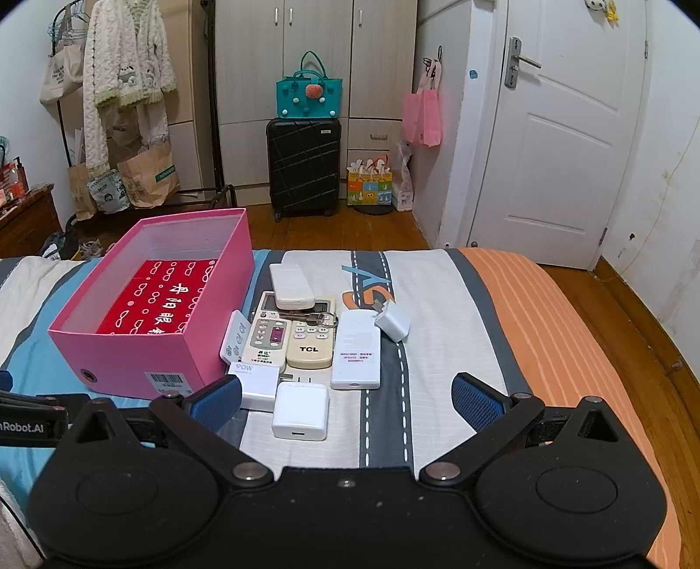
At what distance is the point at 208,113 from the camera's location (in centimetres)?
153.4

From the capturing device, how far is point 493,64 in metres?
0.890

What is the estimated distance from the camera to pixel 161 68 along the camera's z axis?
1.126m

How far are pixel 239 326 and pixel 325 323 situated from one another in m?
0.111

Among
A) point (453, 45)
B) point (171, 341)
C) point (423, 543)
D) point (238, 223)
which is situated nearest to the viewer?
point (423, 543)

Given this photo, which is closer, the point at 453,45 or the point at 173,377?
the point at 173,377

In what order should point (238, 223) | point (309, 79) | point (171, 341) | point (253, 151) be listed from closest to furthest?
point (171, 341), point (238, 223), point (309, 79), point (253, 151)

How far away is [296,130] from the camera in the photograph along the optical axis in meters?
1.376

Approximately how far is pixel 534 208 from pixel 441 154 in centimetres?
51.1

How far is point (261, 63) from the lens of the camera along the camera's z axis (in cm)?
128.1

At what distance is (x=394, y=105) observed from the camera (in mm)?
1546

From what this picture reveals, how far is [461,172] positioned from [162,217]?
1.149m

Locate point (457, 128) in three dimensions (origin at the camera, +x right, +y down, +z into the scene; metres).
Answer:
(0.445, -0.697, 1.092)

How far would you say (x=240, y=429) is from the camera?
0.312 meters

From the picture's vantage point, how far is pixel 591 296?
1.346m

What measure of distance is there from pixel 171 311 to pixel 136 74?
1.393 meters

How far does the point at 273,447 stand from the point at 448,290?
0.352 metres

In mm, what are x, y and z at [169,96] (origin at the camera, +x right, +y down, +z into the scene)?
(-975, -1160, 1339)

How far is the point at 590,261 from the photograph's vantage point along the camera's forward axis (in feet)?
4.860

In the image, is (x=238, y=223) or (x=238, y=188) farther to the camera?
(x=238, y=188)

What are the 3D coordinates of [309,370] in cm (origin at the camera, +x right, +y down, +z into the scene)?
(-4.2, 7.6, 37.5)

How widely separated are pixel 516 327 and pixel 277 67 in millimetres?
1639

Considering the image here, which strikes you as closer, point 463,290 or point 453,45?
point 463,290
